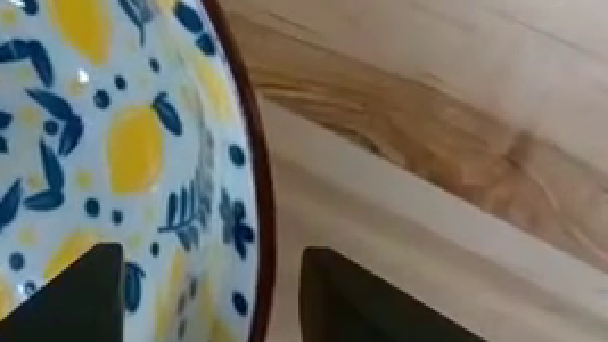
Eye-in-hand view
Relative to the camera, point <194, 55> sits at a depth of 8 centimeters.
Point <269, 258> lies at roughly 9 centimeters from the camera.
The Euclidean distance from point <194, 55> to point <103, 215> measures 6 centimeters.
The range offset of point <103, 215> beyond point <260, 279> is 4 centimeters.
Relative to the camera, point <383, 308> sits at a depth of 9 centimeters.
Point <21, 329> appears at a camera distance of 7 centimeters.
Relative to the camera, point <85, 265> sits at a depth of 9 centimeters.
